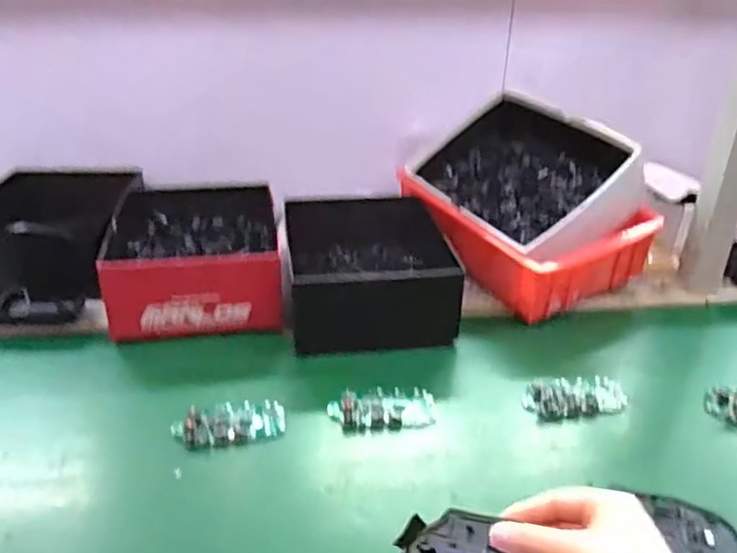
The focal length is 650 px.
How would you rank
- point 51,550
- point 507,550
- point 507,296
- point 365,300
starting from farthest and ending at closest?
1. point 507,296
2. point 365,300
3. point 51,550
4. point 507,550

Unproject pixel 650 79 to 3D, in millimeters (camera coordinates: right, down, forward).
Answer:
(390, -273, 893)

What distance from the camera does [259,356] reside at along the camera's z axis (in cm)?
69.2

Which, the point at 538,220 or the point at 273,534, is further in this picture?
the point at 538,220

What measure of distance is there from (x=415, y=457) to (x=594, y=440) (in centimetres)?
17.3

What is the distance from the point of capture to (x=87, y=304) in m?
0.73

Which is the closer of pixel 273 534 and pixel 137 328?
pixel 273 534

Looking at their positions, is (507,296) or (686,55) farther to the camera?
(686,55)

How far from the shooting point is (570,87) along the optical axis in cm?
93.5

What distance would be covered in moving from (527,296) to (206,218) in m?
0.44

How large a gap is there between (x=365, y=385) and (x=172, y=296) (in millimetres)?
226

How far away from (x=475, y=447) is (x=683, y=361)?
346 millimetres

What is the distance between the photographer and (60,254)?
2.475 ft

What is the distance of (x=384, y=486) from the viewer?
542 mm

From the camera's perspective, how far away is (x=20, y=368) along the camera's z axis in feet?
2.16

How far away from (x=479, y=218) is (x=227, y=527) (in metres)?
0.45

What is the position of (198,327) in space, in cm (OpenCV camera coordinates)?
(-18.6, 5.6, 70.8)

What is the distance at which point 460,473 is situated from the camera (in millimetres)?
544

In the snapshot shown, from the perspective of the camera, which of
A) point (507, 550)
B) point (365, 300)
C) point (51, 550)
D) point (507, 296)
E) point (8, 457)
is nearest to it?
point (507, 550)

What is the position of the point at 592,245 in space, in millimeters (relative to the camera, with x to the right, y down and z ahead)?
(261, -36, 750)

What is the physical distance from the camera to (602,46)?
0.90 meters

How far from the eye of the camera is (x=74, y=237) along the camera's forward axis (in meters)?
0.77

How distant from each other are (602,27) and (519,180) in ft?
0.88
